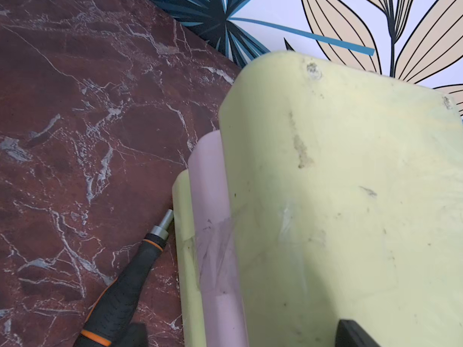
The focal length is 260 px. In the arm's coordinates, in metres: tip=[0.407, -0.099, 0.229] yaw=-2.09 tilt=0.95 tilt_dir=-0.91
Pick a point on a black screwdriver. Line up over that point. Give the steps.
Black screwdriver: at (125, 291)
Spot straight below the gripper: (145, 310)
Error right in the picture ~ -0.025 m
Error up in the picture ~ 0.017 m
Picture right, in the arm's axes = (cos(yaw), sin(yaw)) = (cos(-2.09), sin(-2.09)) = (-0.496, -0.868)
Picture up, in the arm's axes = (-sin(yaw), cos(yaw)) = (0.868, -0.496)
Move = error right * picture right + error up * picture up = -0.025 * (-0.496, -0.868) + 0.017 * (0.868, -0.496) = (0.027, 0.013) m
Goal = tip + move = (0.407, -0.099) + (0.027, 0.013) = (0.434, -0.086) m
Length of the move = sqrt(0.027**2 + 0.013**2) = 0.030 m
Lined up before the move (within 0.02 m)? 0.030 >= 0.02, so no
